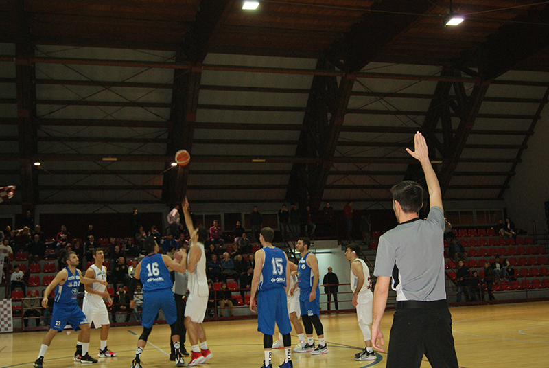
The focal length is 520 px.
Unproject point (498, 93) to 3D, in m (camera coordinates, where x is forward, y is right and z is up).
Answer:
(24.86, 10.69, 4.34)

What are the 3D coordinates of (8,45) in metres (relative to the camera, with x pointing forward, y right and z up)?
(19.00, -9.69, 5.04)

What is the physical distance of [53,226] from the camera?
78.7 feet

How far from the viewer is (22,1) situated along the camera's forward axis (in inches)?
639

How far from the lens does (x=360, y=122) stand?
2445cm

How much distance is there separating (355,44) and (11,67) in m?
12.7

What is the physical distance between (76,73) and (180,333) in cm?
1417

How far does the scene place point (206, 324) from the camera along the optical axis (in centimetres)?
1672

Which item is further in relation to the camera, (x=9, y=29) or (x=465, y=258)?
(x=465, y=258)

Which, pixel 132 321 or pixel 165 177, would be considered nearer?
pixel 132 321

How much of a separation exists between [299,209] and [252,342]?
15.1 m

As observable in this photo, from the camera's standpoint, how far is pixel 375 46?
59.1ft

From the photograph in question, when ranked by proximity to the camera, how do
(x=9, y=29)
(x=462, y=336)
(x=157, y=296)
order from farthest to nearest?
(x=9, y=29) > (x=462, y=336) > (x=157, y=296)

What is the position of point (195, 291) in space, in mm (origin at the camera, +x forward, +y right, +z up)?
(8430, -1271, -1737)

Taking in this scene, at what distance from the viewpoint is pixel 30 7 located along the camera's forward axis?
1677cm

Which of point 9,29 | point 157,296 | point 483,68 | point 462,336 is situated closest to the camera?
point 157,296

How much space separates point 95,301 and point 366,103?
16.9 meters

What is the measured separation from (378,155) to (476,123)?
5.09 meters

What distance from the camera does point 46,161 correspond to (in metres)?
22.5

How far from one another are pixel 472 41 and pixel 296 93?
7516mm

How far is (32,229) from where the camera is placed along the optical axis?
22.5 m

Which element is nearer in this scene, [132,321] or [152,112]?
[132,321]

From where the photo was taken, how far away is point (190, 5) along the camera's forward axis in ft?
56.4
